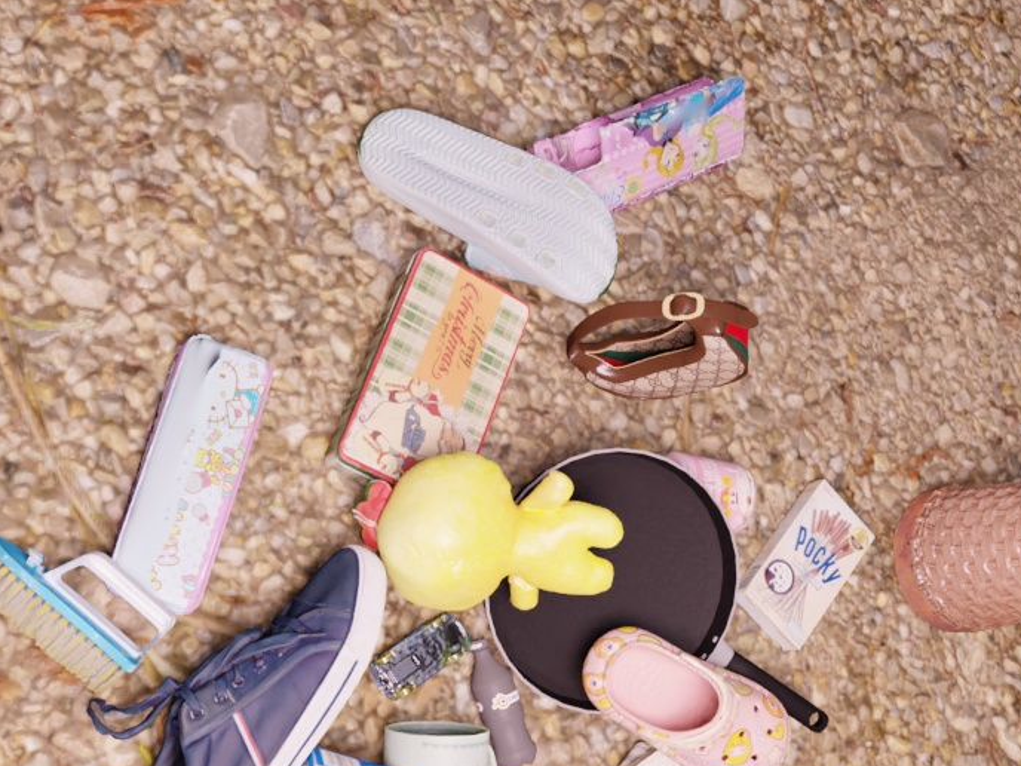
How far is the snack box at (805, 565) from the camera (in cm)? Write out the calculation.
Edges: (848, 504), (761, 629)
Real span across the view ≈ 14.4 cm
Span in pixels = √((848 - 761)² + (629 - 504)²) = 152 px
Focal length ≈ 1360 px
Distance = focal length · real span / span in pixels = 1360 · 14.4 / 152 = 128.8 cm
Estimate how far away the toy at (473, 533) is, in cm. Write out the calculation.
Edges: (363, 534), (624, 529)
Real span across the view ≈ 20.4 cm
Span in pixels = √((624 - 363)² + (534 - 529)²) = 261 px
Distance = focal length · real span / span in pixels = 1360 · 20.4 / 261 = 106.3 cm
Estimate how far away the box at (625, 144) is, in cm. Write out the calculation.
Edges: (540, 158), (744, 79)
Real span across the view ≈ 20.0 cm
Span in pixels = √((744 - 540)² + (158 - 79)²) = 219 px
Distance = focal length · real span / span in pixels = 1360 · 20.0 / 219 = 124.2 cm
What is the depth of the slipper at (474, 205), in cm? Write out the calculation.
Edges: (359, 152), (618, 256)
Real span across the view ≈ 24.0 cm
Span in pixels = √((618 - 359)² + (256 - 152)²) = 279 px
Distance = focal length · real span / span in pixels = 1360 · 24.0 / 279 = 117.0 cm
